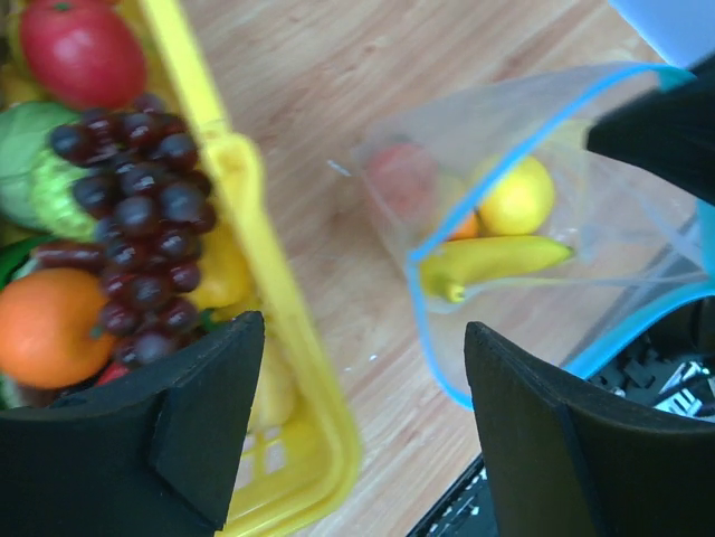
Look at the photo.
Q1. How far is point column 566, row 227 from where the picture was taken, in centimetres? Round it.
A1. around 45 cm

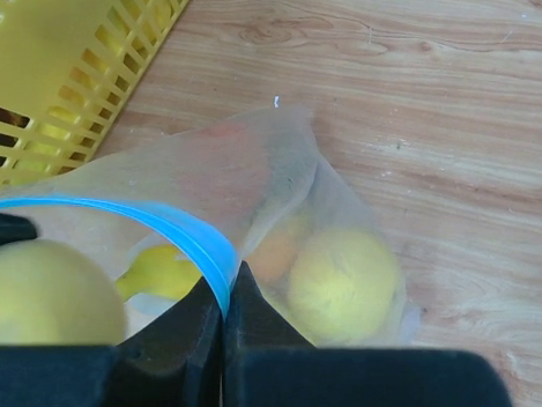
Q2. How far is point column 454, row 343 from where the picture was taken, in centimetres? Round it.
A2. around 36 cm

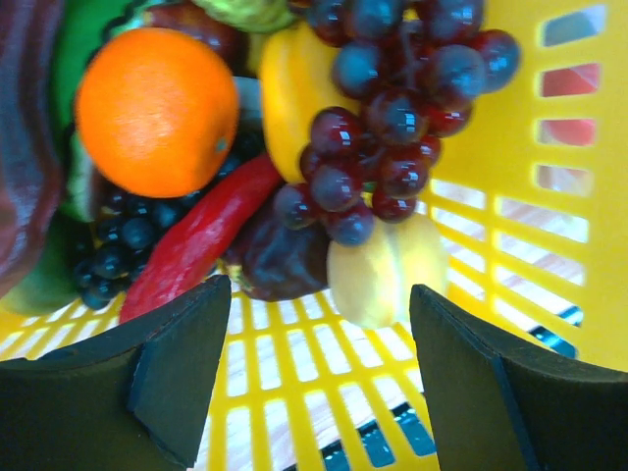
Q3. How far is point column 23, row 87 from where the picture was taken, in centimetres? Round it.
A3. around 16 cm

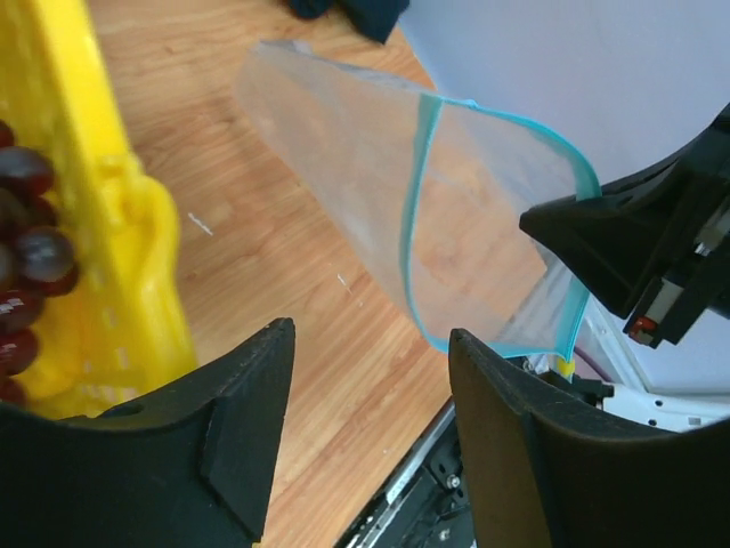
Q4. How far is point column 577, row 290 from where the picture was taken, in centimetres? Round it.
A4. around 26 cm

